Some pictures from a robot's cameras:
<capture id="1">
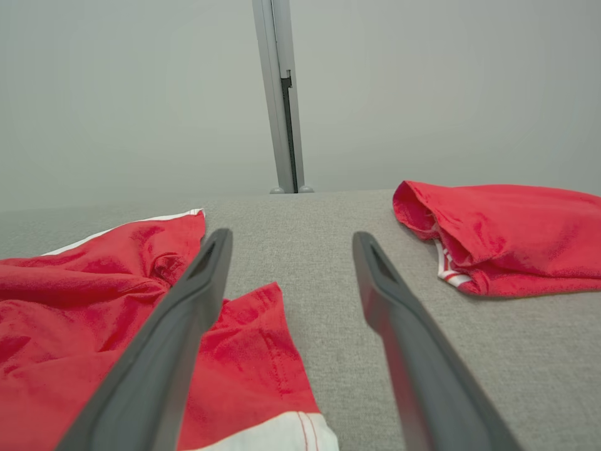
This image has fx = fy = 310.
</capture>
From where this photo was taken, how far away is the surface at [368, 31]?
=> 22.6 inches
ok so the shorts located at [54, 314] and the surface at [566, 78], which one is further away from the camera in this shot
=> The surface at [566, 78]
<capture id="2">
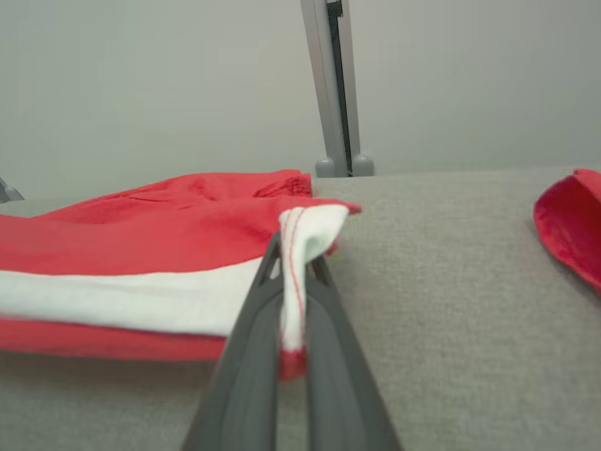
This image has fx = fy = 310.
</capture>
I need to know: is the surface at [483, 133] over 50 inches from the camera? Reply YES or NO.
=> NO
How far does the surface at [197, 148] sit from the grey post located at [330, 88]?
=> 12.2 inches
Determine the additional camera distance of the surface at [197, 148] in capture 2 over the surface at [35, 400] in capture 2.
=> 19.5 inches
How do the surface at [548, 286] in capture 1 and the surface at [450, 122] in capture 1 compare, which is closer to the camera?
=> The surface at [548, 286] in capture 1
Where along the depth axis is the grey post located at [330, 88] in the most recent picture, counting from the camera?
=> 20.4 inches
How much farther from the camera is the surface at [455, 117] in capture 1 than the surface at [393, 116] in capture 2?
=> 4.5 inches
